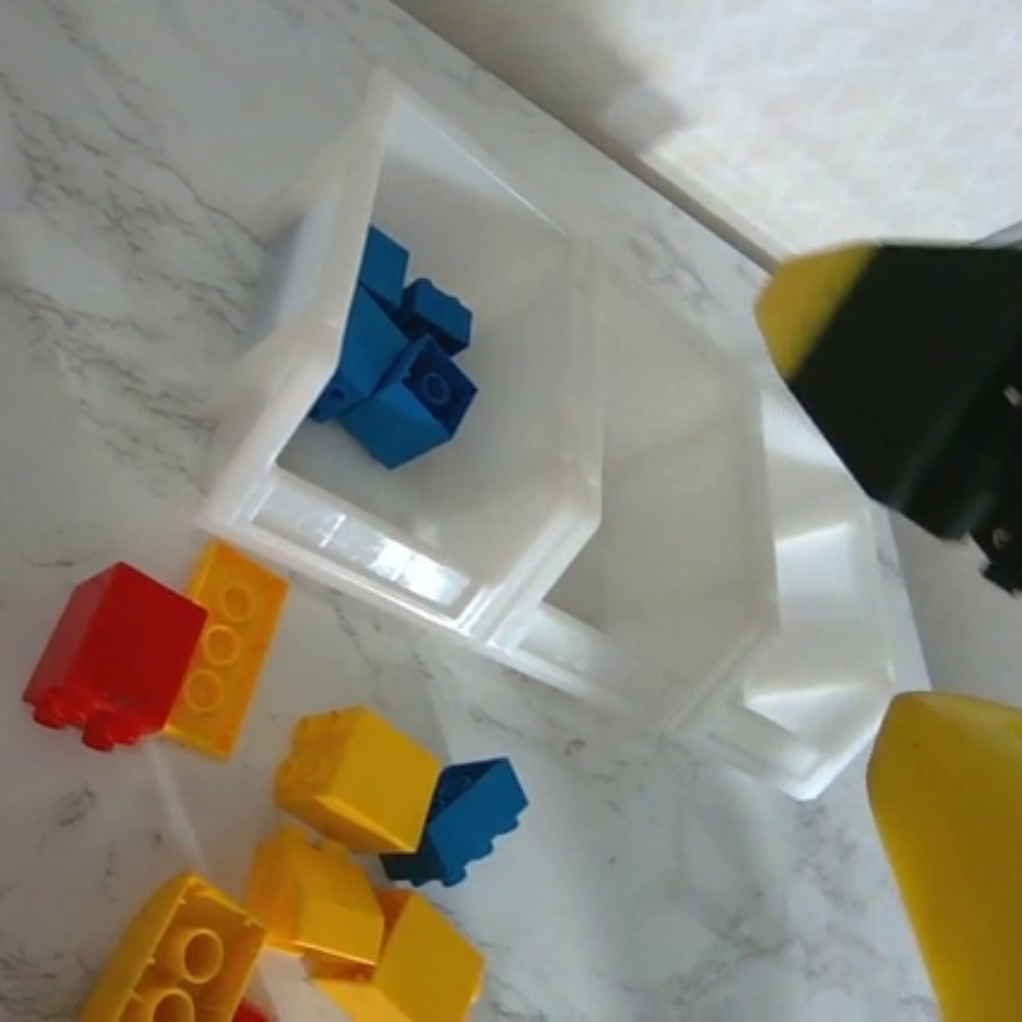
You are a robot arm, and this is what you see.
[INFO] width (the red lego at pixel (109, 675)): 4 cm
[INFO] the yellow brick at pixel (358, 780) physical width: 5 cm
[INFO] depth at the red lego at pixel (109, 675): 25 cm
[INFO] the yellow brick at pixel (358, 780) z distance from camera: 29 cm
